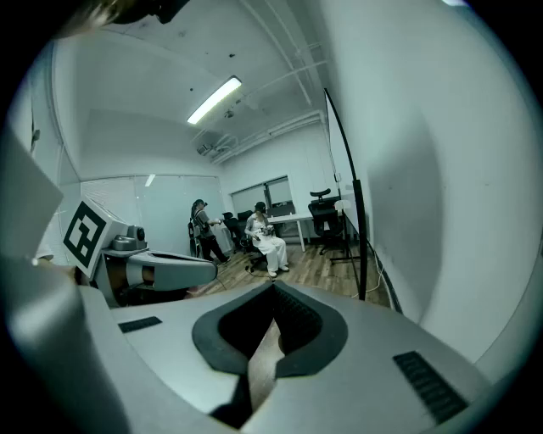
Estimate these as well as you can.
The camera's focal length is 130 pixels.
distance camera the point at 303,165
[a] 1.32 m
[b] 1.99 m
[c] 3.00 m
[c] 3.00 m
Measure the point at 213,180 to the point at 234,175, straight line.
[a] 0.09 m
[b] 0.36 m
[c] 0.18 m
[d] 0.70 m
[d] 0.70 m
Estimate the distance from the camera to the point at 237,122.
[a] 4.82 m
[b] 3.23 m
[b] 3.23 m
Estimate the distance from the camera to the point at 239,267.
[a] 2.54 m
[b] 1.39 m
[a] 2.54 m
